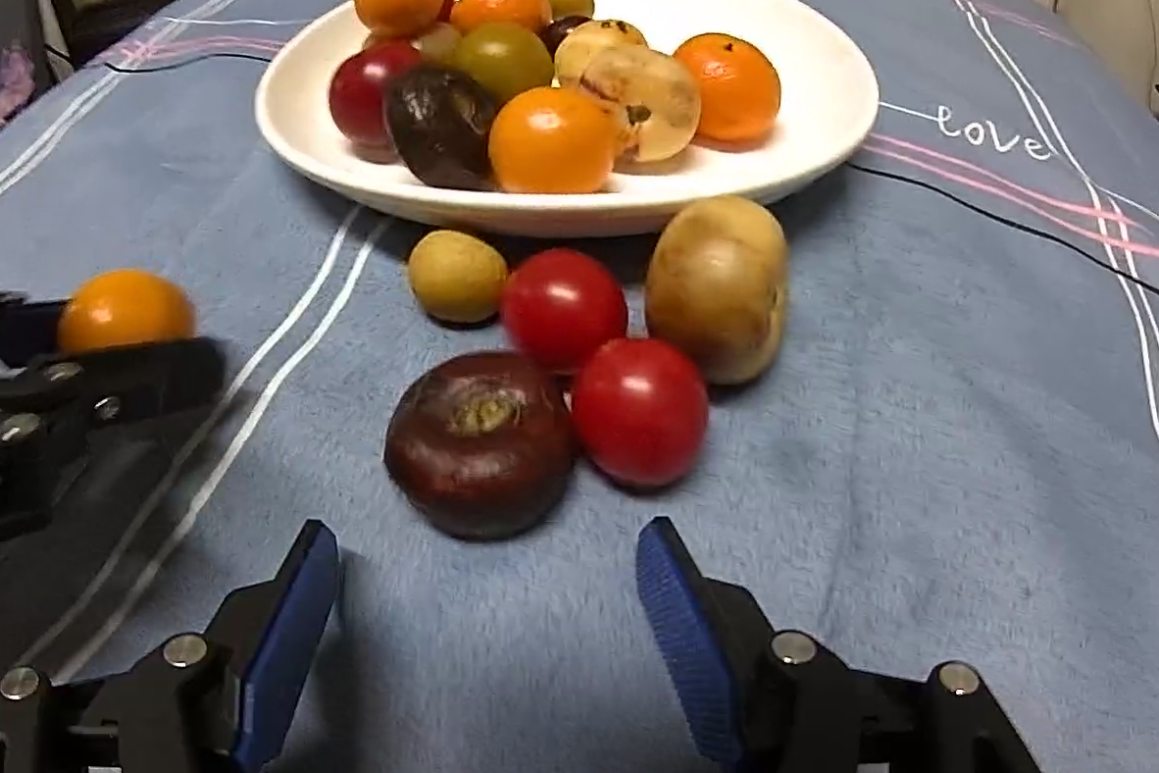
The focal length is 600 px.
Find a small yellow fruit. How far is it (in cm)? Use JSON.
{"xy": [457, 275], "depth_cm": 15.5}
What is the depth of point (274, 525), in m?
0.14
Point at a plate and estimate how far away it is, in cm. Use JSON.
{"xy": [675, 0], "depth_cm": 26.8}
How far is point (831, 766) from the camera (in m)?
0.05
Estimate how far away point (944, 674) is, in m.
0.06
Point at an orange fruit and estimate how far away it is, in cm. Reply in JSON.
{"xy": [740, 84], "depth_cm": 17.8}
